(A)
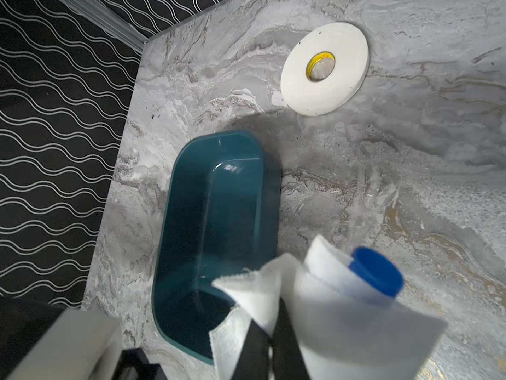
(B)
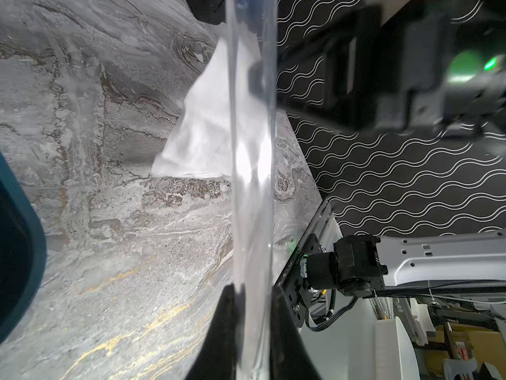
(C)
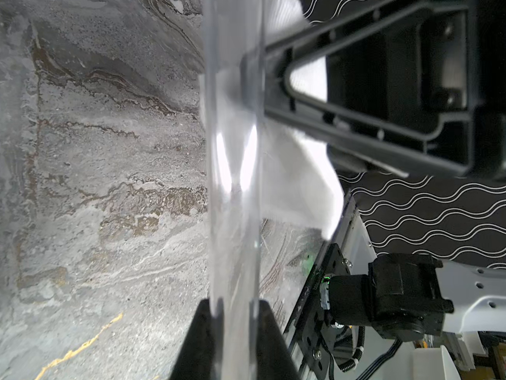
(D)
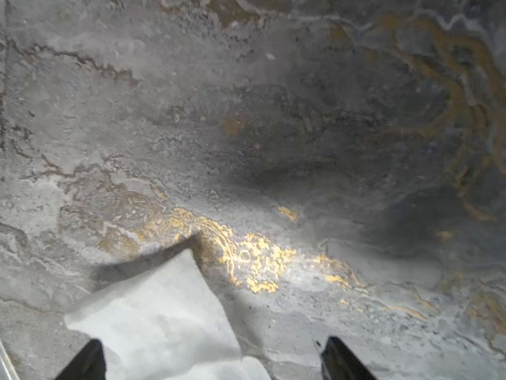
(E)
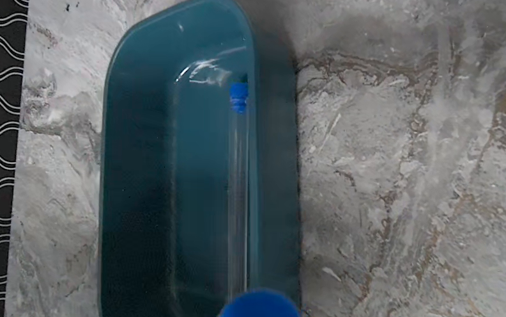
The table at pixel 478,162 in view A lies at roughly 197 mm from the camera.
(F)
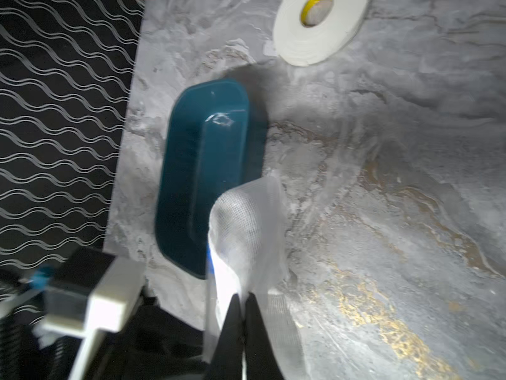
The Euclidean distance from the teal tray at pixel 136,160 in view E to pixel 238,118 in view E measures 97 mm.
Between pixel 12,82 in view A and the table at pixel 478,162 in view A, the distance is 798 mm.
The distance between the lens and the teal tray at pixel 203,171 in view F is 374 mm.
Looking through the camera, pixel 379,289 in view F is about 215 mm away.
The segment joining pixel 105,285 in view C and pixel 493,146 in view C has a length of 226 mm.
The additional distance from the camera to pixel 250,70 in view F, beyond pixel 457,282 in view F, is 150 mm.
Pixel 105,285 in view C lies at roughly 183 mm from the camera.
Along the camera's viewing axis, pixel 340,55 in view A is 287 mm out.
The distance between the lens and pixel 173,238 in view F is 348 mm.
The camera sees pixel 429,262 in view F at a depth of 195 mm.
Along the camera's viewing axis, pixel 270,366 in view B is 69 mm out.
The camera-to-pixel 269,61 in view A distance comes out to 371 mm.
